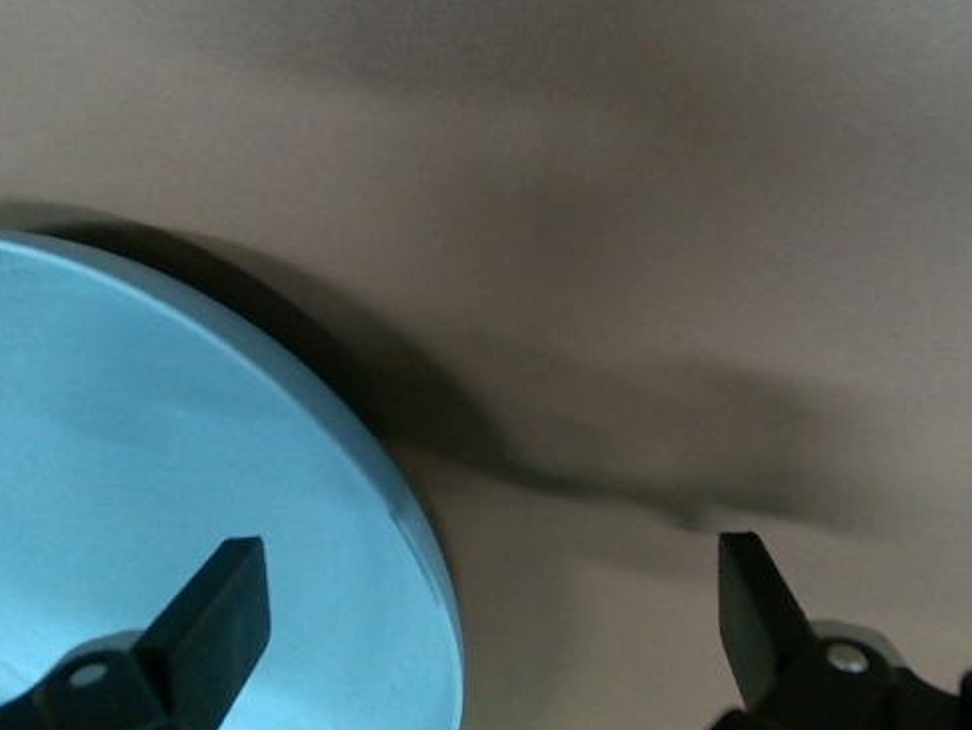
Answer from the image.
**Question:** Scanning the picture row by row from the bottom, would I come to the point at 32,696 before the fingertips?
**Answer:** Yes.

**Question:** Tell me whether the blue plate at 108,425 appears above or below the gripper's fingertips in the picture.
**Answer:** Above.

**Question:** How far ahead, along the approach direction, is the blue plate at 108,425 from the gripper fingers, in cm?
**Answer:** ~3.5 cm.

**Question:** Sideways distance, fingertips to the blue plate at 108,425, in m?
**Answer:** Left by 0.102 m.

